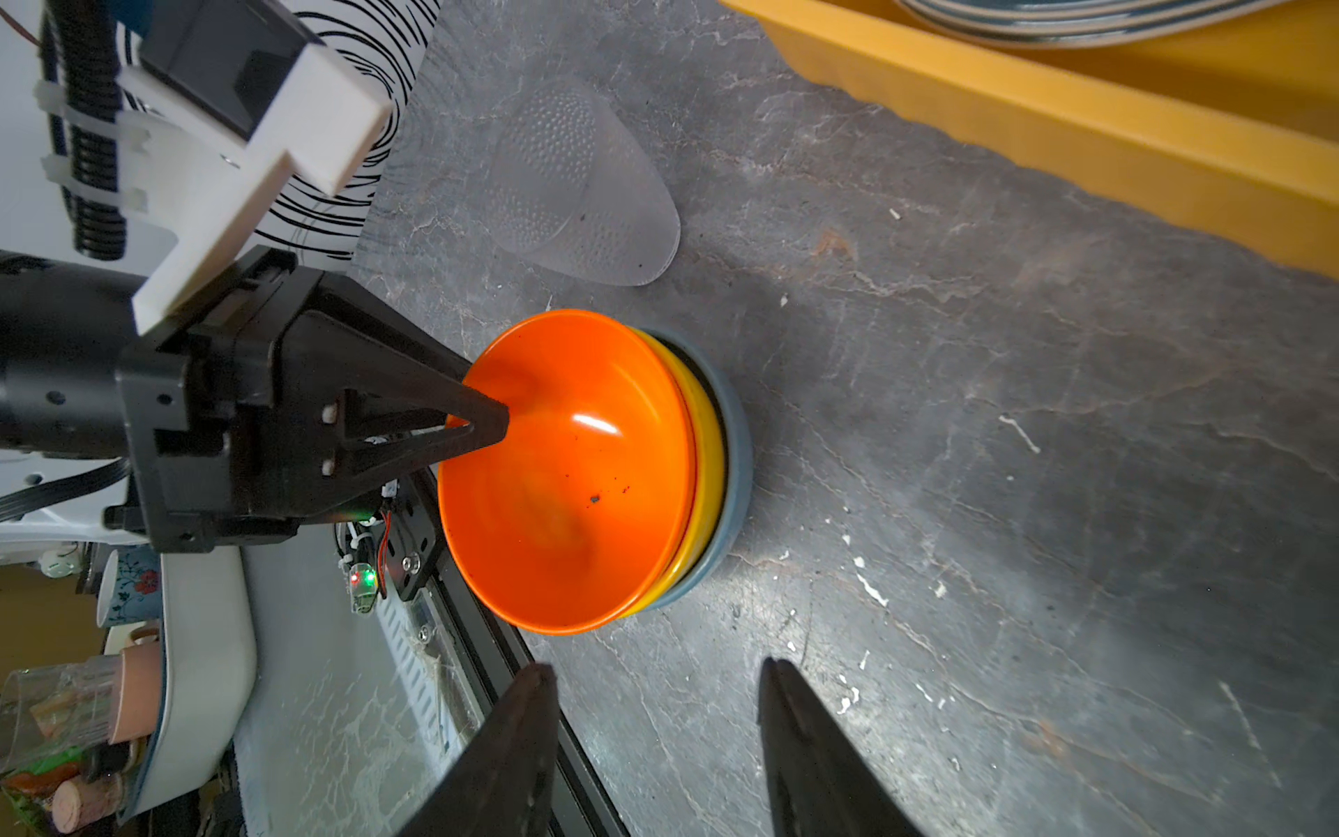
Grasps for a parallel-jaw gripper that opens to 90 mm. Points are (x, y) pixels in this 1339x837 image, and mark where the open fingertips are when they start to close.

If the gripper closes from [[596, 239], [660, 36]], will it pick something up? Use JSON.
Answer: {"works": false, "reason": "finger_hits_object"}

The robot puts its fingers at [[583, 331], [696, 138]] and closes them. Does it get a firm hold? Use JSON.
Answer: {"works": false, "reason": "slips"}

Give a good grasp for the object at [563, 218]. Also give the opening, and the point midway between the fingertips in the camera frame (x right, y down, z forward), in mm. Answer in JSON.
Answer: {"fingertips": [[543, 287], [633, 103]], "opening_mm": 90, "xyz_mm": [-33, -97, 226]}

